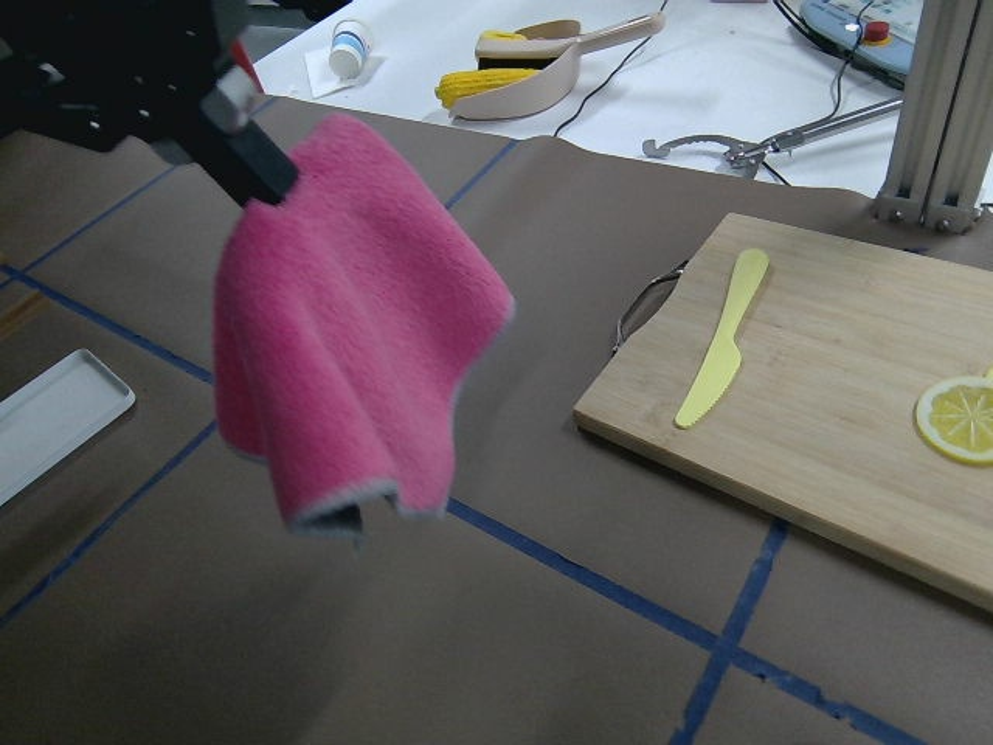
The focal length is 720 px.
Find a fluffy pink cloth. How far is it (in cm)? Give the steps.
Pixel: (415, 314)
Endpoints: (285, 521), (408, 165)
Size in pixels = √((408 − 285)² + (521 − 165)²) = 377 px
Real size ≈ 16.8 cm
Depth = focal length × real size ÷ size in pixels = 720 × 16.8 ÷ 377 = 32.1 cm
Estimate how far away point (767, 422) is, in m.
0.442
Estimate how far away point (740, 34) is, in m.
1.025
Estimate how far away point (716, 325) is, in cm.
50.6
